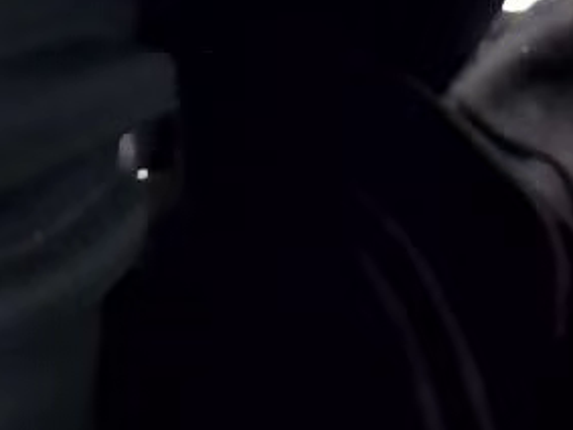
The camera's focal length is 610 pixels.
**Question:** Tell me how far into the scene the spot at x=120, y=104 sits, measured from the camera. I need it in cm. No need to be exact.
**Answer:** 6 cm

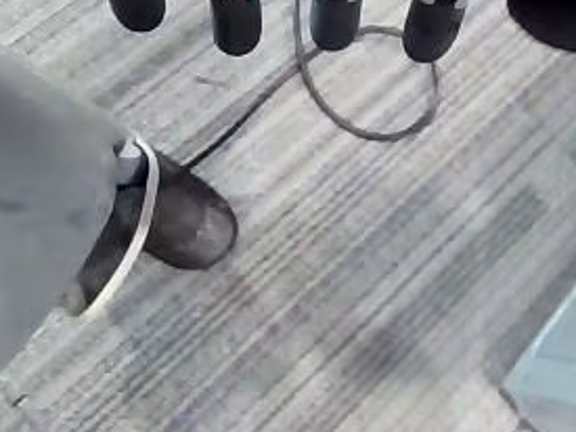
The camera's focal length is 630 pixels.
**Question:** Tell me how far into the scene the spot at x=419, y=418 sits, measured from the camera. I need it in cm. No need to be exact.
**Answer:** 50 cm

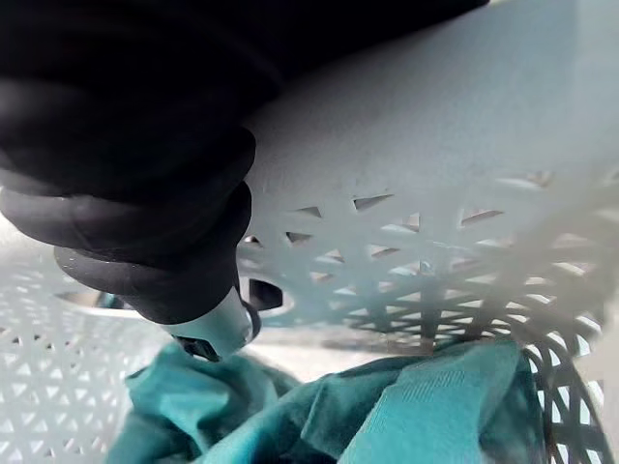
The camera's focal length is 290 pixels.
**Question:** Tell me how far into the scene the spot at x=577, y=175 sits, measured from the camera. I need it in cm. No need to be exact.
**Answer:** 6 cm

